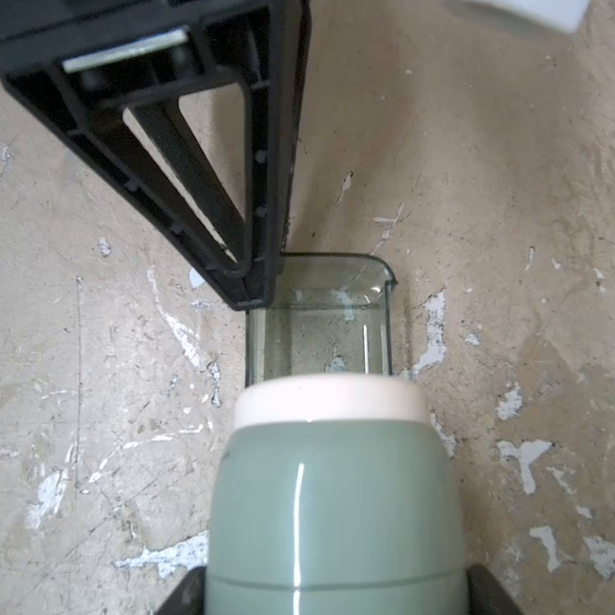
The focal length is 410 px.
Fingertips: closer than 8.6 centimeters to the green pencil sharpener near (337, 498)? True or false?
True
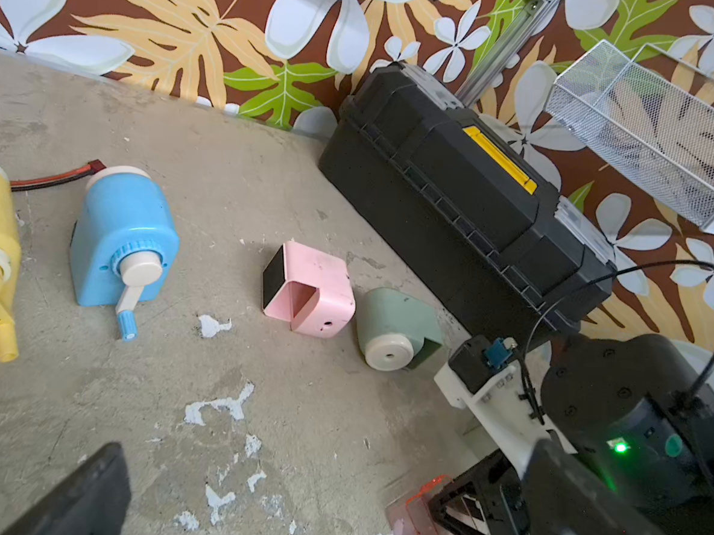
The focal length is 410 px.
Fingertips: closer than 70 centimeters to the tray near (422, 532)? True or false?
True
